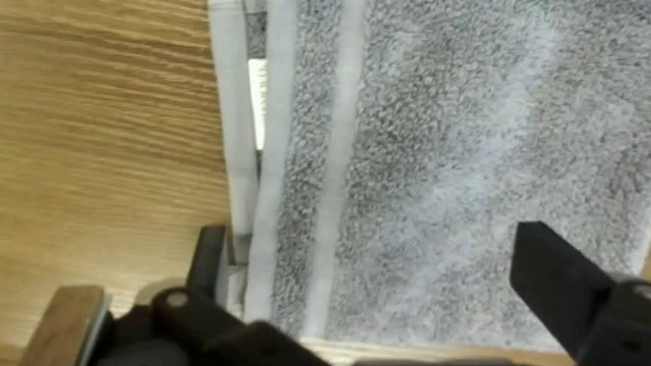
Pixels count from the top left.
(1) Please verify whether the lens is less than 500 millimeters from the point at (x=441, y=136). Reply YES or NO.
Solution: YES
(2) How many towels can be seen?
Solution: Just one.
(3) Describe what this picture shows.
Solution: A folded grey towel with paler bands along its edge lies on a wooden surface, with black gripper fingers reaching in from the bottom corners.
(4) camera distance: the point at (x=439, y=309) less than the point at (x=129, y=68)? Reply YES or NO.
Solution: NO
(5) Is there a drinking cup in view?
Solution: No, there is no cup in view.
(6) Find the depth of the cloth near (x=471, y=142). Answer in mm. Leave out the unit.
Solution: 249
